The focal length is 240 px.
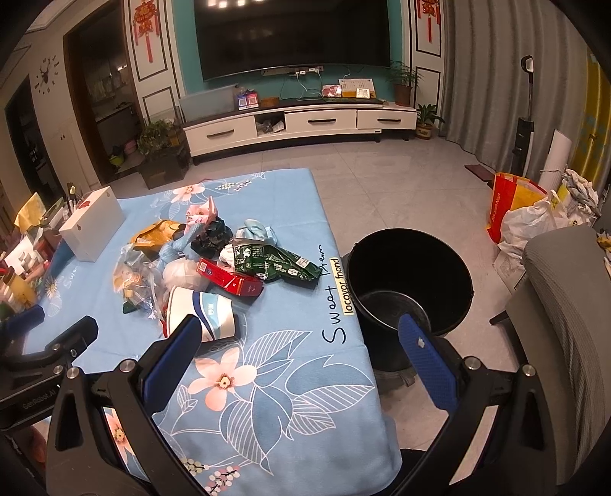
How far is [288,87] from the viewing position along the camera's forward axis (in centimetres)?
173.6

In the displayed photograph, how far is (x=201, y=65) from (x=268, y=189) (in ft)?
5.998

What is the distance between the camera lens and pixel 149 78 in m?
1.389

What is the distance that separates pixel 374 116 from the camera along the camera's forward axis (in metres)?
1.747

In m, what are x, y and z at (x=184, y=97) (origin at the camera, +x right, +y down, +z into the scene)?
(-0.989, -1.268, 1.492)

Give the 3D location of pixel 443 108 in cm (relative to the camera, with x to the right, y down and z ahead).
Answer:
(154.6, -153.1, 189.8)

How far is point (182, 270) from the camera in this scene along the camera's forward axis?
0.316 meters

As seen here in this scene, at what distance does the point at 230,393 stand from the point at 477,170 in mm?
2203

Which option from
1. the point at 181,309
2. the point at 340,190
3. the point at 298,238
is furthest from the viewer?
the point at 340,190

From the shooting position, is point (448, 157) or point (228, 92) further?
point (448, 157)

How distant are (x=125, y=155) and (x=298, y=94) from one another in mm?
2727

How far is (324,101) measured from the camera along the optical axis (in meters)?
1.688

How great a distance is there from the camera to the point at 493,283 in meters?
0.773

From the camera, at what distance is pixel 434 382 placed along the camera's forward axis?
0.067m

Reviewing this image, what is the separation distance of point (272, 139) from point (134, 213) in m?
1.487

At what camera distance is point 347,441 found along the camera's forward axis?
0.633ft

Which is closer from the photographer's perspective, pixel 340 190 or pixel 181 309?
pixel 181 309

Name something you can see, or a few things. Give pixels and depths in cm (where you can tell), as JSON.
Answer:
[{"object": "grey chair", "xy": [565, 305]}, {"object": "cup", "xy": [202, 313]}, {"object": "black bucket", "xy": [411, 279], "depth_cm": 48.2}]
